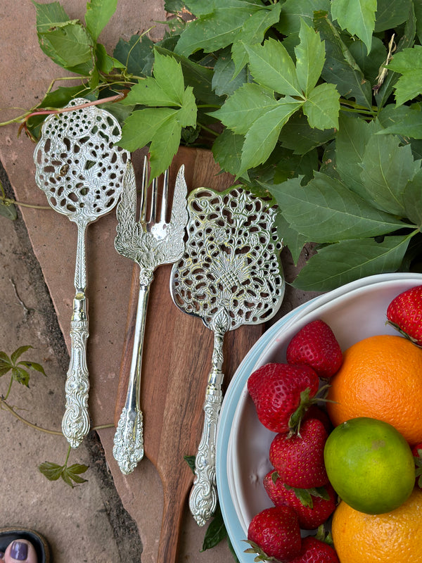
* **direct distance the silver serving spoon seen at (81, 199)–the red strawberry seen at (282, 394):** 214 mm
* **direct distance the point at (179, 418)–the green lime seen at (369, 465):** 165 mm
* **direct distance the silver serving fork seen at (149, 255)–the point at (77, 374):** 100 mm
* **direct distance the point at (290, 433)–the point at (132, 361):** 143 mm
